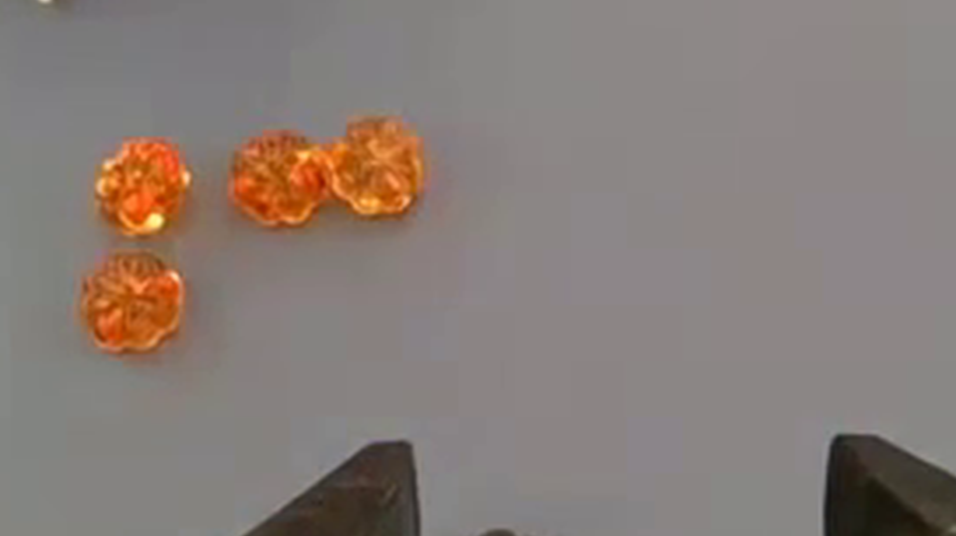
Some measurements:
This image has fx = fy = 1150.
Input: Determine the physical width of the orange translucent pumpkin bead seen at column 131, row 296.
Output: 2.3 cm
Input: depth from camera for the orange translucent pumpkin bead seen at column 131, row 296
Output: 25.5 cm
